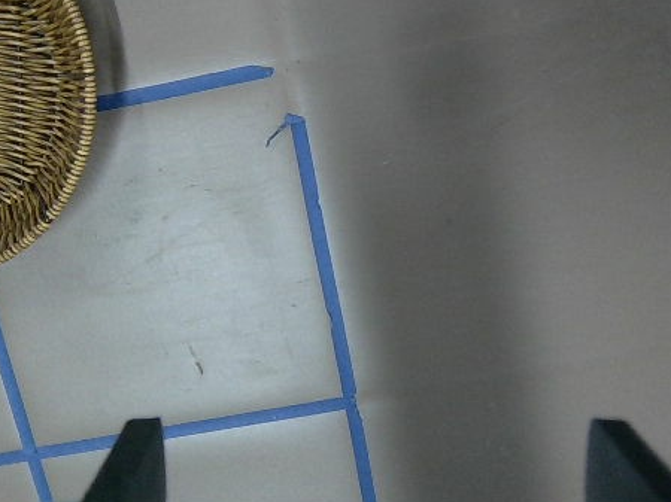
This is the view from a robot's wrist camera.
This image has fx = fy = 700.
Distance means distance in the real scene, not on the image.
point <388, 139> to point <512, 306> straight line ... 145 mm
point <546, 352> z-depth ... 497 mm
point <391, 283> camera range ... 482 mm
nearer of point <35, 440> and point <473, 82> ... point <473, 82>
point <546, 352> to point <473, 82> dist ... 196 mm
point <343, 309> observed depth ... 488 mm
